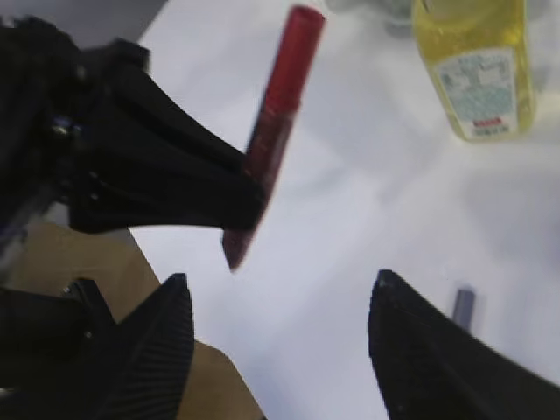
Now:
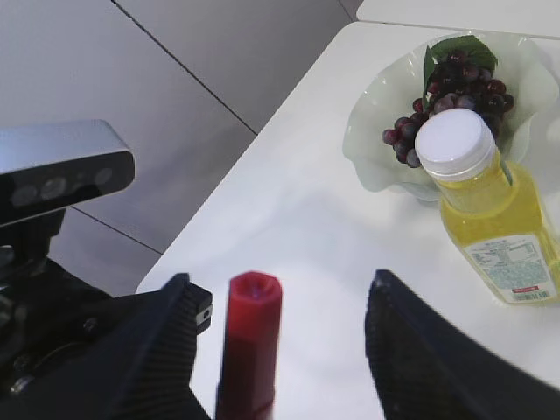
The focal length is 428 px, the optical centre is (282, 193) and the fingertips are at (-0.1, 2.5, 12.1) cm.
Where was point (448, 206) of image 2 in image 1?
[423, 9]
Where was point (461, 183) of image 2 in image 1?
out of view
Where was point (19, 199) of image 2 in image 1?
out of view
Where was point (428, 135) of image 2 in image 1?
out of view
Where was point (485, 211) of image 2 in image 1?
[465, 16]
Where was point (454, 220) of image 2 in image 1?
[428, 27]
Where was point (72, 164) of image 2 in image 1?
out of view
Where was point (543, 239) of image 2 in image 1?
[520, 59]
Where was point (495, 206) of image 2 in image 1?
[478, 9]
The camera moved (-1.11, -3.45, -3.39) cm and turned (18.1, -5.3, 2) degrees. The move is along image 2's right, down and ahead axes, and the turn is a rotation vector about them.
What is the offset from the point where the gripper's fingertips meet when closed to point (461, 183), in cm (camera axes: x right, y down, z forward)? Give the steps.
Same point in image 1: out of view, so can't triangulate
Depth by eye ≈ 25.4 cm
Right of the camera = (x - centre x) * depth / focal length = (461 - 282) * 25.4 / 428 = 10.6 cm
Down from the camera = (y - centre y) * depth / focal length = (183 - 193) * 25.4 / 428 = -0.6 cm
From the fingertips = (right, down, depth) - fingertips = (10.6, -0.6, 25.4) - (-0.1, 2.5, 12.1) = (10.7, -3.1, 13.3) cm
If I closed now, would that point be between the fingertips? no
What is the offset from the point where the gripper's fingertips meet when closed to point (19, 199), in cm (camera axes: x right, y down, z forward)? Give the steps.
Same point in image 1: out of view, so can't triangulate
Depth by eye ≈ 16.9 cm
Right of the camera ≈ -10.2 cm
Down from the camera ≈ 0.2 cm
From the fingertips = (right, down, depth) - fingertips = (-10.2, 0.2, 16.9) - (-0.1, 2.5, 12.1) = (-10.1, -2.3, 4.8) cm
If I closed now, would that point be between the fingertips? no
